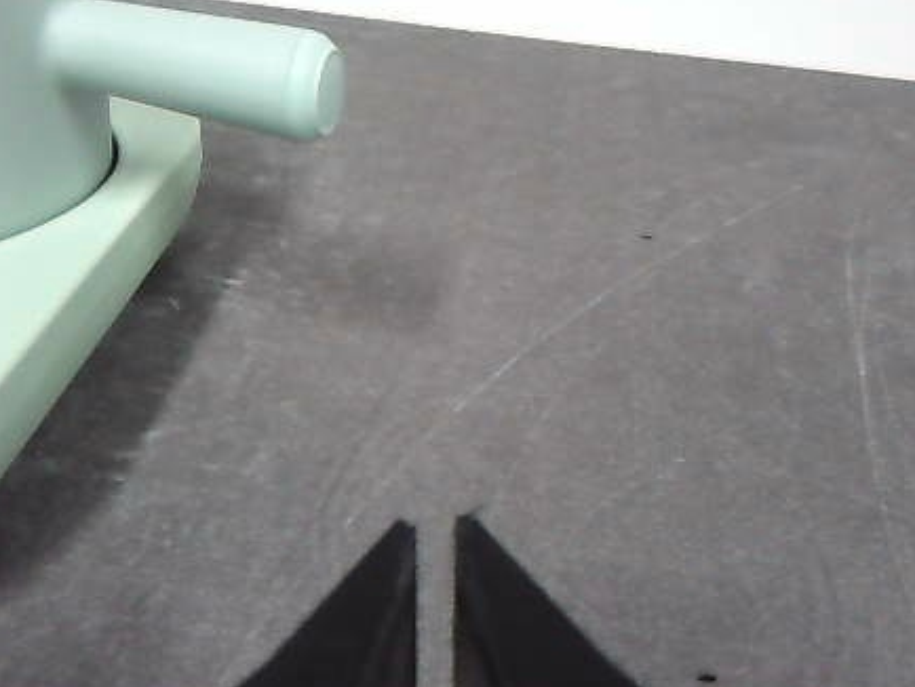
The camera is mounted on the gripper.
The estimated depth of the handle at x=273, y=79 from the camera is 266 mm.
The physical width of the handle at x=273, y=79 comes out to 29 mm.
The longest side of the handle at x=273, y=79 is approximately 86 mm.
